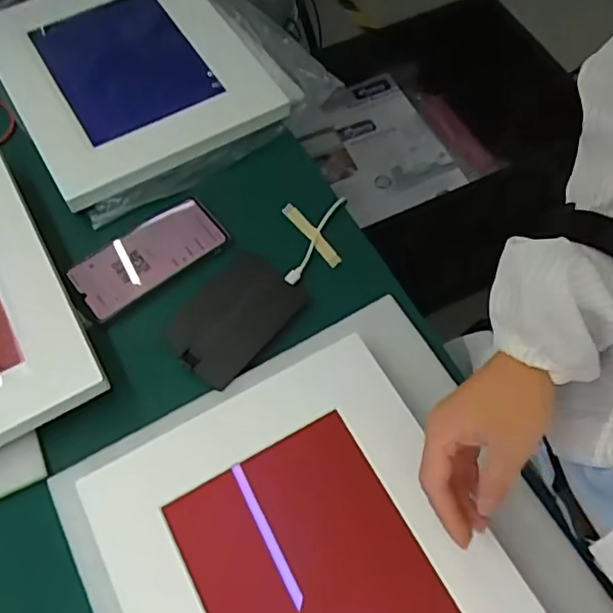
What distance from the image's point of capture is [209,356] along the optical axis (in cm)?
52.3

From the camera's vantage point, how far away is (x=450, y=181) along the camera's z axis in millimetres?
1107

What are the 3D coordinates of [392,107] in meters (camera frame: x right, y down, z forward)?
(0.174, -0.403, 1.197)

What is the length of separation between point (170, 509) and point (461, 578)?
0.216 m

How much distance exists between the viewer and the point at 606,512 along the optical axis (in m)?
0.371

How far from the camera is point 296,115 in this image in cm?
69.1

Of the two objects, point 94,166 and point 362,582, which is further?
point 94,166

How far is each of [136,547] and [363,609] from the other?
168 millimetres

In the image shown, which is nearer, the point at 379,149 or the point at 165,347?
the point at 165,347

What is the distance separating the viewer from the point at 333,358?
1.615ft

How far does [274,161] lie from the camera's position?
2.047ft

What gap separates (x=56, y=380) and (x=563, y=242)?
390 millimetres

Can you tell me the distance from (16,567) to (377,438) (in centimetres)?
29.0

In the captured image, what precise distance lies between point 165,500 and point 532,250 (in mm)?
315

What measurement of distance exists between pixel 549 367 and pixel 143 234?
0.385m

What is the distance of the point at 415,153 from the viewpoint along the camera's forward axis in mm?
1145

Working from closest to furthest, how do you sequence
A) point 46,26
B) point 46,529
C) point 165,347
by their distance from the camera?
point 46,529 → point 165,347 → point 46,26

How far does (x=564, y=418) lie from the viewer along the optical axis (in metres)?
0.394

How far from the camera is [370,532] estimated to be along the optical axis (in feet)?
1.406

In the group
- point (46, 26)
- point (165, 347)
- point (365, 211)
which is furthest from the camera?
point (365, 211)

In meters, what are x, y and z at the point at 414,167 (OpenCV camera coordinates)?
(0.203, -0.262, 1.113)

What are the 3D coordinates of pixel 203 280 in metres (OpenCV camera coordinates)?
(-0.096, -0.025, 0.556)

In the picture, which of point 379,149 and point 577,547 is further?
point 379,149
